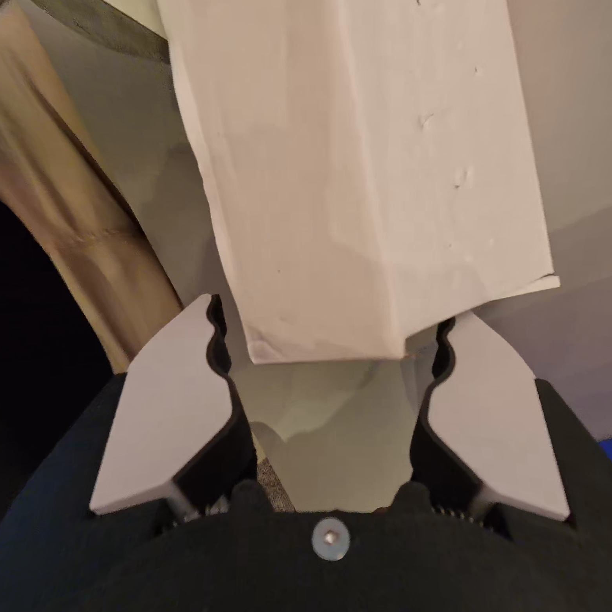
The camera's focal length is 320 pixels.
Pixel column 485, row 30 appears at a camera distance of 0.121 m.
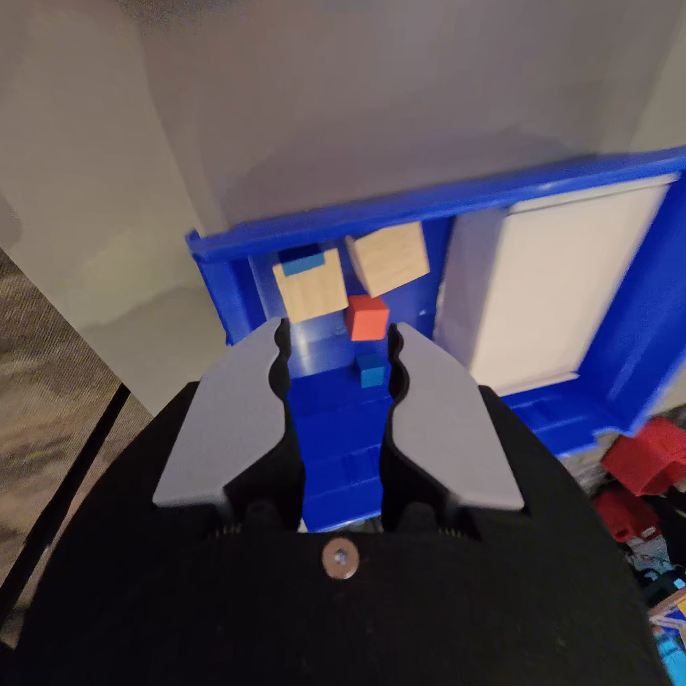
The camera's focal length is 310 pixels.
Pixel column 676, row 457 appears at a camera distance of 1.843 m.
